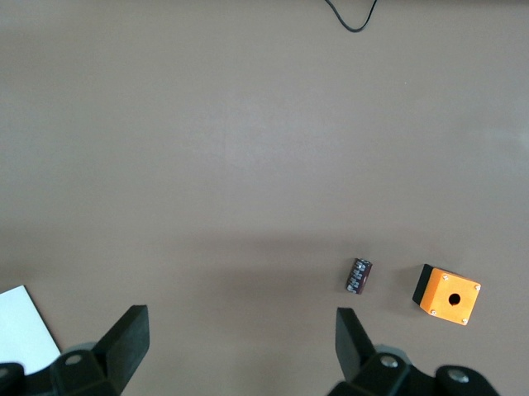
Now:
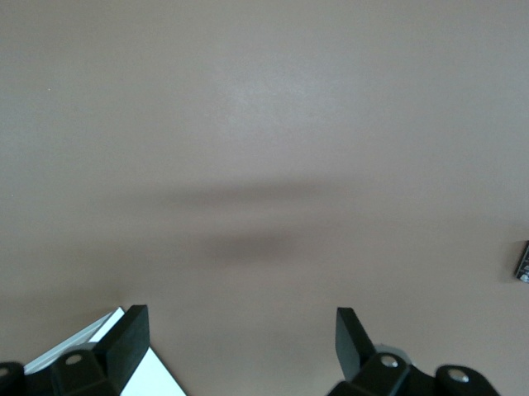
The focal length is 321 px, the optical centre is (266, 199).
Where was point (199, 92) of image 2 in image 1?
[104, 122]
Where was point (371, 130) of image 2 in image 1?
[231, 160]
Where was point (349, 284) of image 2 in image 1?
[211, 282]
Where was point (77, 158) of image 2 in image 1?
[6, 162]
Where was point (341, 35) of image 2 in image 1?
[211, 89]
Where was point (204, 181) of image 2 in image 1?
[102, 189]
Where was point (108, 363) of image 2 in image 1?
on the gripper
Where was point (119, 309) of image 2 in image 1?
[20, 287]
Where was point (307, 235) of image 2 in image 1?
[179, 238]
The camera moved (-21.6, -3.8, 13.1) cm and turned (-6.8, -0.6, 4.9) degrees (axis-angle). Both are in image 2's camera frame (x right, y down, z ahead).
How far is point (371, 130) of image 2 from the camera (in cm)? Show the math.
Same point in image 1: (231, 160)
Lens distortion: small
Without the rotation = (231, 160) rotated by (6.8, 0.6, -4.9) degrees = (229, 124)
Shift in x = 229 − 371 = -142 px
Pixels from centre = 229 − 266 = -37 px
Depth = (focal length × move right − pixels from centre × move ahead) / shift = (321 × (-21.6) − (-37) × 13.1) / (-142) = (-6933.6 − (-484.7)) / (-142) = -6448.9 / (-142) = 45.4 cm
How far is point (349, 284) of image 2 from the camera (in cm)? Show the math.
Same point in image 1: (211, 282)
Lens distortion: small
Without the rotation = (211, 282) rotated by (6.8, 0.6, -4.9) degrees = (221, 246)
Shift in x = 221 − 349 = -128 px
Pixels from centre = 221 − 266 = -45 px
Depth = (focal length × move right − pixels from centre × move ahead) / shift = (321 × (-21.6) − (-45) × 13.1) / (-128) = (-6933.6 − (-589.5)) / (-128) = -6344.1 / (-128) = 49.6 cm
